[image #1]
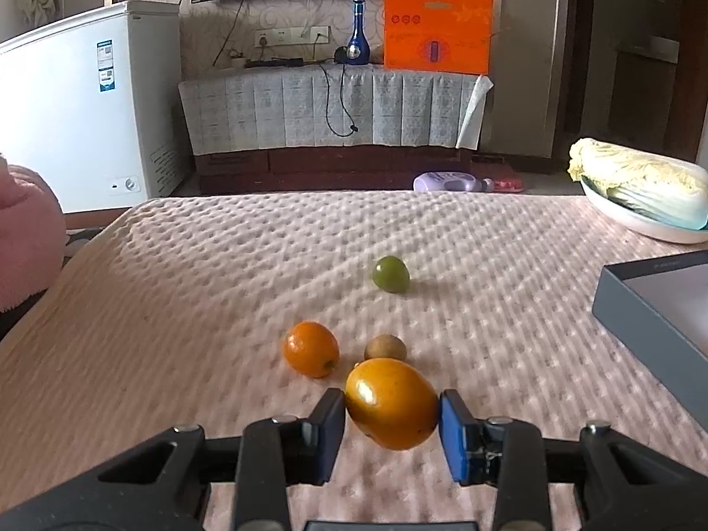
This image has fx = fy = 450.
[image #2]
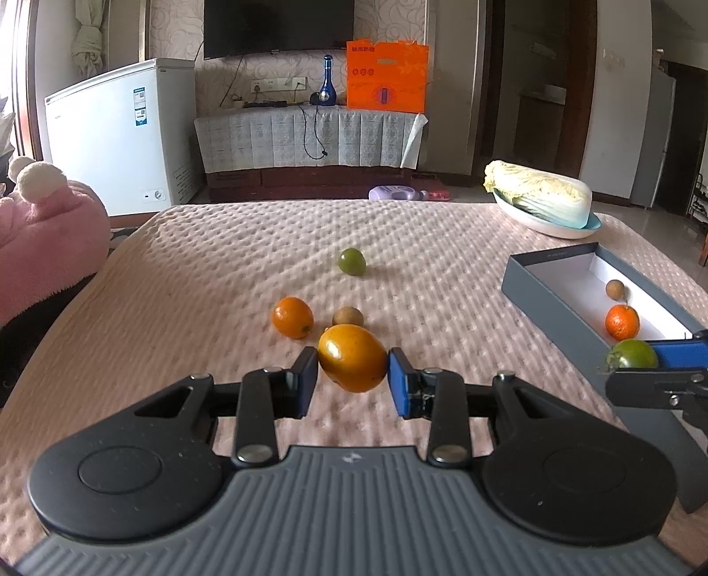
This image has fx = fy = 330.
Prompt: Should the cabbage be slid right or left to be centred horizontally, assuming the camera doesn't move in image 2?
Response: left

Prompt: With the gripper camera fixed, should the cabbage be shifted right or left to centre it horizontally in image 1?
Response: left

